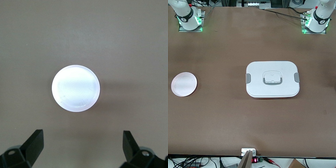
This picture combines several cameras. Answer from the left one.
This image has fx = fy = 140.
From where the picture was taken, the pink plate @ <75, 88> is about 54 centimetres away.
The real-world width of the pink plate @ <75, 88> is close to 19 centimetres.
